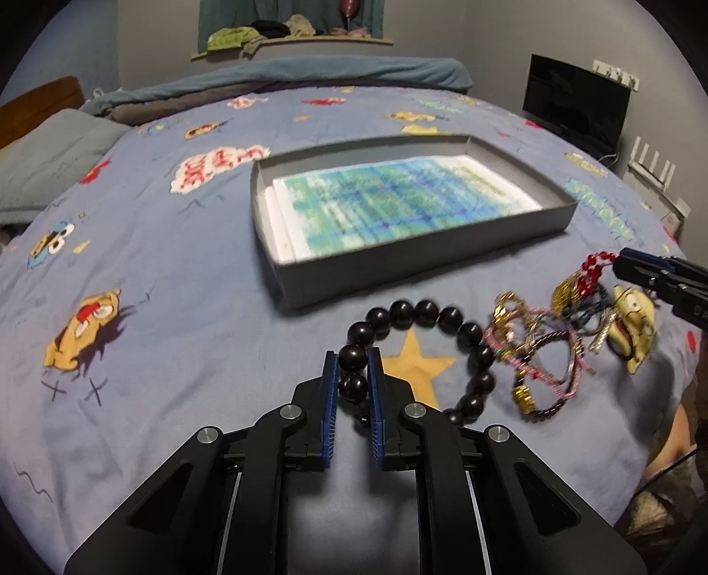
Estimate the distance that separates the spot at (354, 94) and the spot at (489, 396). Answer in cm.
93cm

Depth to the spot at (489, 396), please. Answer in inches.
5in

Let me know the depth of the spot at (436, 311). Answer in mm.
152mm

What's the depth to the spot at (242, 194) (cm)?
26cm

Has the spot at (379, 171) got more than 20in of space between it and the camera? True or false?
false

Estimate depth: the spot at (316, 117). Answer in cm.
49cm

